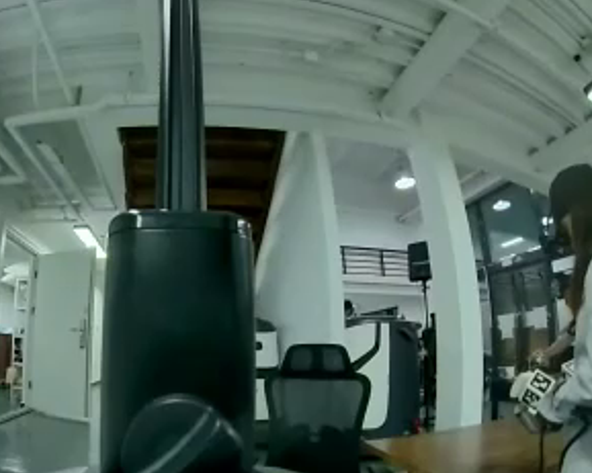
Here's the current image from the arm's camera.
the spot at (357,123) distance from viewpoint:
239.5 cm.
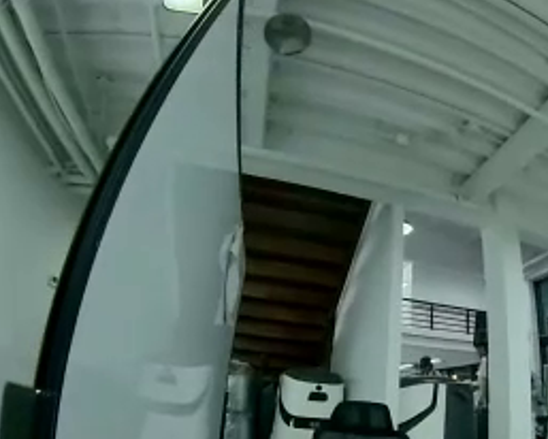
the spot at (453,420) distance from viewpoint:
185.1 cm.
